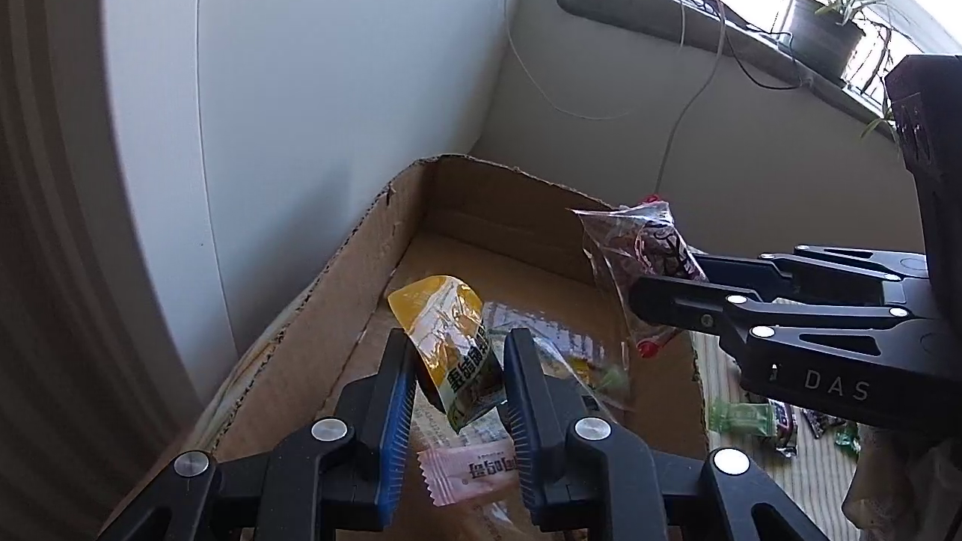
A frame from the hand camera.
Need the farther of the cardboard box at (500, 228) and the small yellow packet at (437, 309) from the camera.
The cardboard box is deeper.
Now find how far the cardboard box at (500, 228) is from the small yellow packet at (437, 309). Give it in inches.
It comes to 7.7 in.
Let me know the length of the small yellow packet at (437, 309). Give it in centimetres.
My estimate is 4.0 cm.
